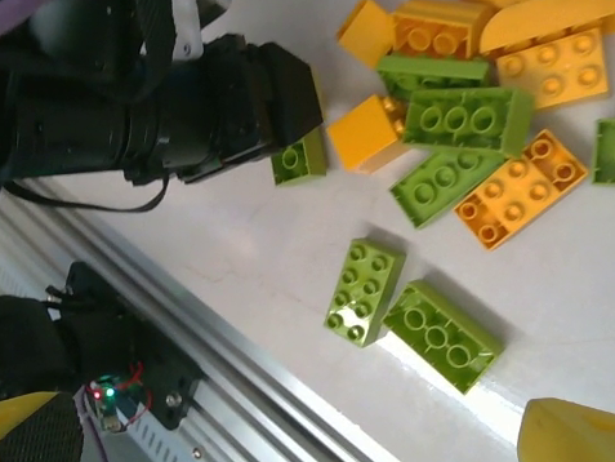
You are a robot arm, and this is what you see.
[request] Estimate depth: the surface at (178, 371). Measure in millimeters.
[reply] 436 millimetres
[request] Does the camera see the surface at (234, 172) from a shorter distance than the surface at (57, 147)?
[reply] nope
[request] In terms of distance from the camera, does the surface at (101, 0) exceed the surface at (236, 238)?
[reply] nope
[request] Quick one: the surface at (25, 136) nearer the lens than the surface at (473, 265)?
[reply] yep
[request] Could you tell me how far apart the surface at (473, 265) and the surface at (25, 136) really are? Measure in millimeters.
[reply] 242 millimetres
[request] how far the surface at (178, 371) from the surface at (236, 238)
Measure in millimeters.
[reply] 133 millimetres
